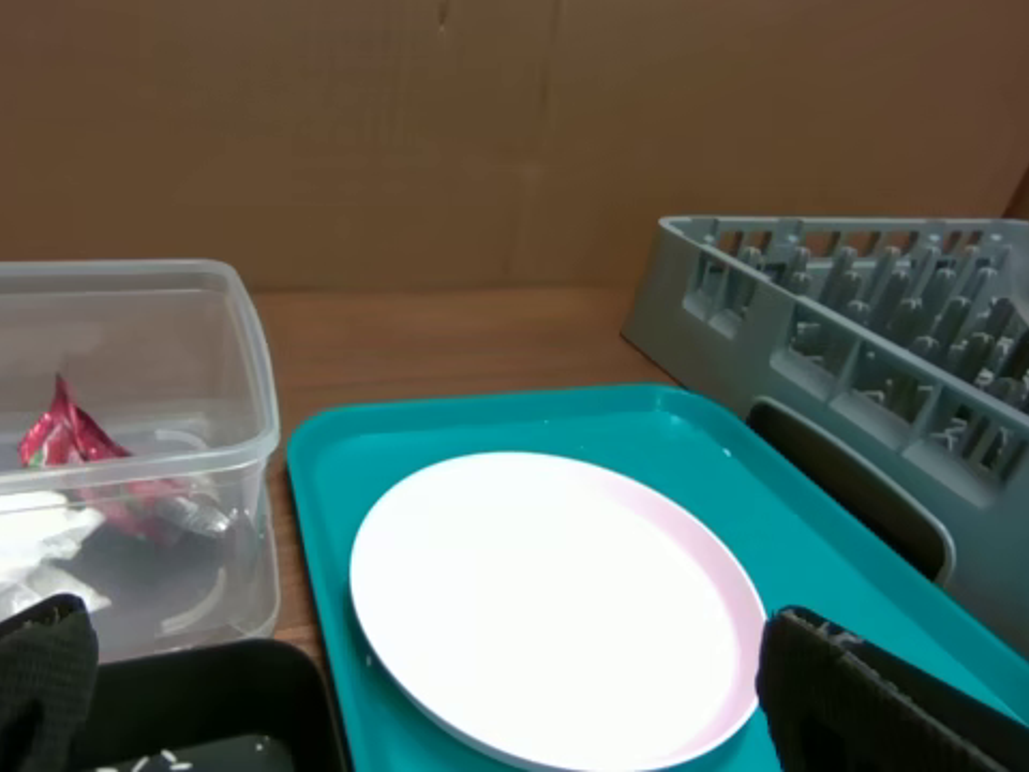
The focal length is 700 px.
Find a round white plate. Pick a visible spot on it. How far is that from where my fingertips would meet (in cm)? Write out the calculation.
Where the fingertips would meet: pixel (424, 635), depth ≈ 9.5 cm
Round white plate: pixel (560, 607), depth ≈ 32.0 cm
Forward = object depth − fingertip depth = 32.0 − 9.5 = 22.5 cm
Right of the fingertips ≈ 6.0 cm
Down from the fingertips ≈ 6.7 cm
Total distance = √(forward² + right² + down²) = √(22.5² + 6.0² + 6.7²) = 24.2 cm
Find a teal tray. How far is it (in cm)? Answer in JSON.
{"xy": [654, 432], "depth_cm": 47.2}
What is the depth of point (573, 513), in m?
0.375
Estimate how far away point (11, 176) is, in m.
0.507
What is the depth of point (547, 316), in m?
0.634
